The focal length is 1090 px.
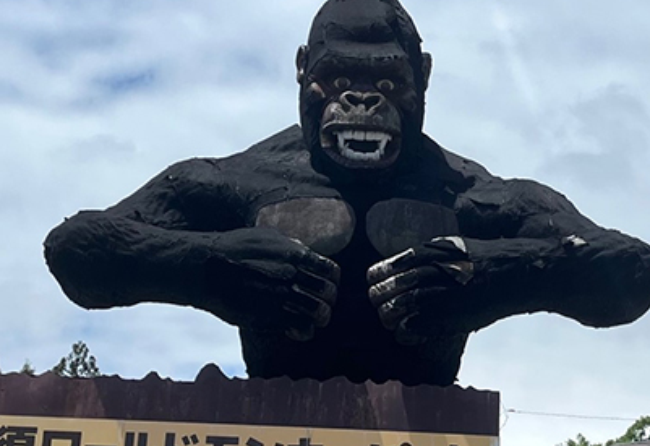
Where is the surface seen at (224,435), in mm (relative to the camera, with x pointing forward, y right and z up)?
(9964, -923, -1952)

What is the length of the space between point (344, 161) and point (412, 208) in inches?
33.1

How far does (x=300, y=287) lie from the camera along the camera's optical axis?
32.7 ft

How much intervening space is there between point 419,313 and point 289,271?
1.25 m

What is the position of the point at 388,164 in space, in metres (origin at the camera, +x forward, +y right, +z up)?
(10.89, 0.63, 0.58)

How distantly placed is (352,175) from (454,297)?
175 centimetres

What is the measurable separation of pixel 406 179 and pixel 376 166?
62 centimetres

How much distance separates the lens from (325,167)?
1109 cm

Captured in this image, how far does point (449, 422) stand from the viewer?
9.93m

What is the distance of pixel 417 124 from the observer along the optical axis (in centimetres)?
1124

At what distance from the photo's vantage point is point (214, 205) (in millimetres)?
11308

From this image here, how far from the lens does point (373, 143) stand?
10.8 meters

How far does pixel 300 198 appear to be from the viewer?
1099 centimetres

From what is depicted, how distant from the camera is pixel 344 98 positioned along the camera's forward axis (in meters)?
10.9

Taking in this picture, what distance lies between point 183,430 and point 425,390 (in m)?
2.26

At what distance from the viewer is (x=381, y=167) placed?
1085cm

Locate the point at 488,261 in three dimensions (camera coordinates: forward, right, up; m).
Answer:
(10.03, 1.52, -0.36)

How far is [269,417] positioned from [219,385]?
560mm
